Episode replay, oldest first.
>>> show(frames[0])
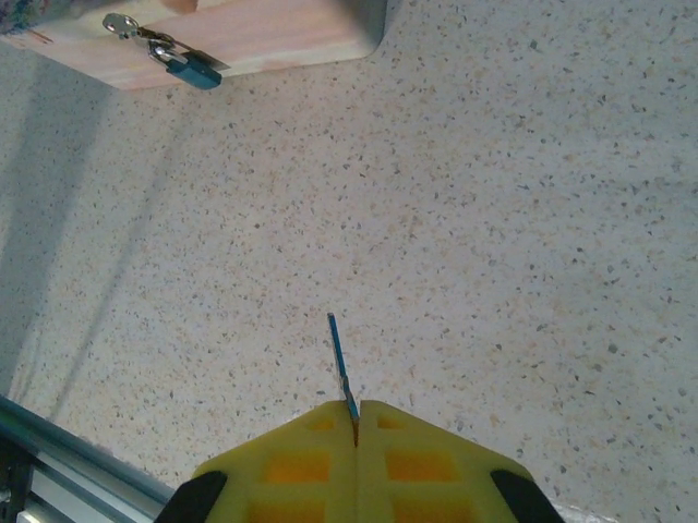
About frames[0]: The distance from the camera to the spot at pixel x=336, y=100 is 25 cm.
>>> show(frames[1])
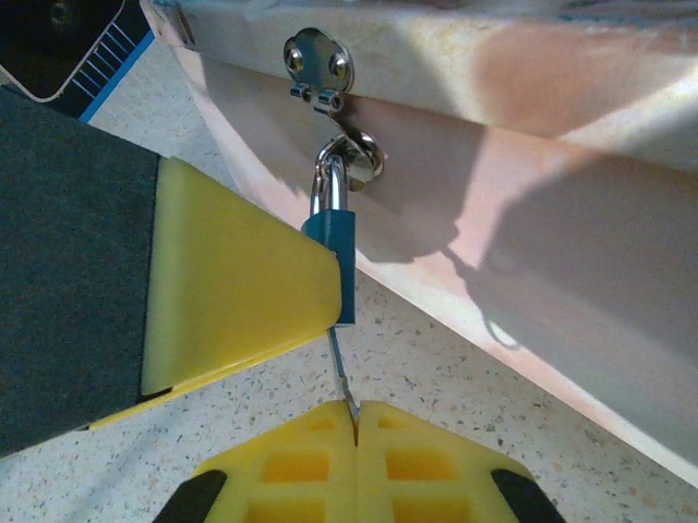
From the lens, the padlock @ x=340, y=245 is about 9 cm away.
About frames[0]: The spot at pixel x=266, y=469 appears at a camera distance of 7 cm.
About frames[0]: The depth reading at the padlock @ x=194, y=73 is 26 cm.
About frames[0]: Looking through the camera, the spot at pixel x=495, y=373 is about 20 cm away.
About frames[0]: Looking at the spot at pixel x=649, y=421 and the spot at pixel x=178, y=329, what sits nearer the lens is the spot at pixel x=649, y=421.
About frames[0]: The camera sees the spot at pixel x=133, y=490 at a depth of 32 cm.
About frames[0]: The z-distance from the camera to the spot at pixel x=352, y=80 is 25 cm.
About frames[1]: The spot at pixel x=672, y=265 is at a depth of 6 cm.
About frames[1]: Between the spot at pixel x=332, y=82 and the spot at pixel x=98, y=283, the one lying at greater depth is the spot at pixel x=332, y=82.
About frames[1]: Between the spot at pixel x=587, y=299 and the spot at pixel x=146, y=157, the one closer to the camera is the spot at pixel x=146, y=157.
